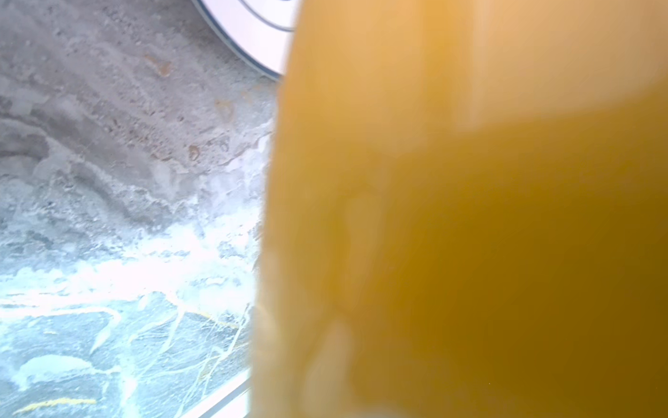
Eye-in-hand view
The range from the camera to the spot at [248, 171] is 245 millimeters.
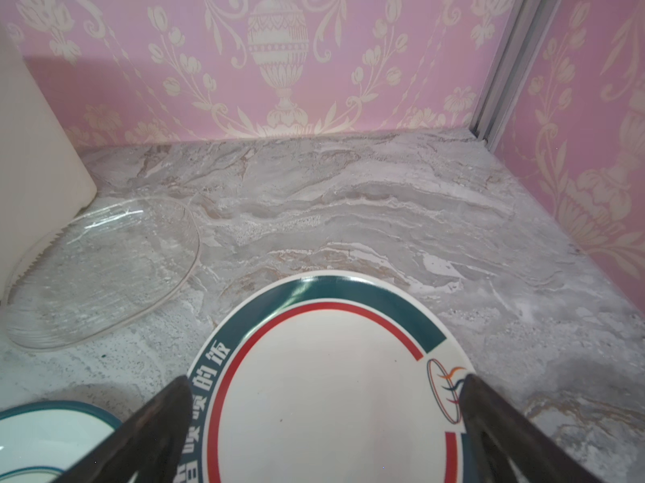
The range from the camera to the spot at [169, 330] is 213 millimeters.
